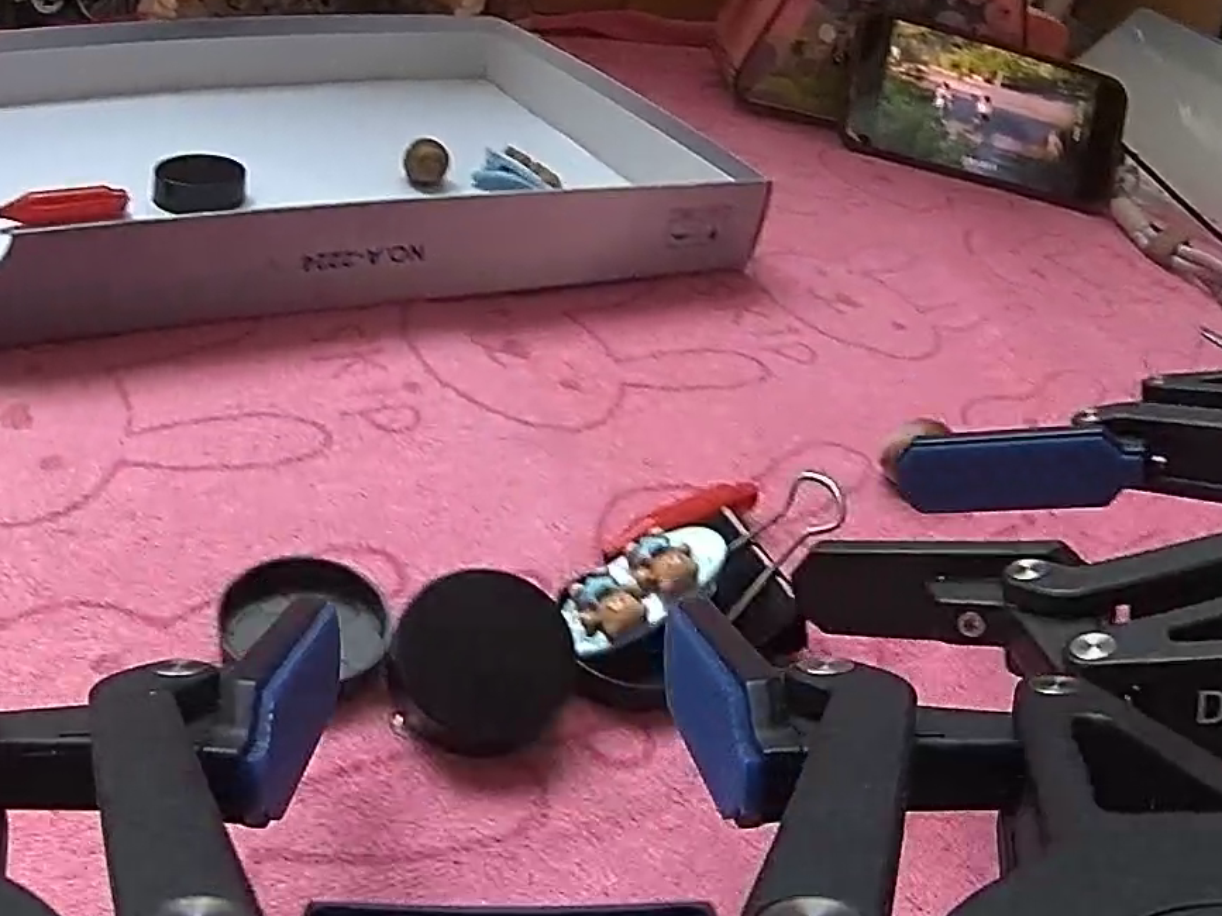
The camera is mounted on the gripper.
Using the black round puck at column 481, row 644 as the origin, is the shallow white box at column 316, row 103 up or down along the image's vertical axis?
up
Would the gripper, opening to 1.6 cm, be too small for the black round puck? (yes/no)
yes
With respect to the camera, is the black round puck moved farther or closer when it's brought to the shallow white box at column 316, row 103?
farther
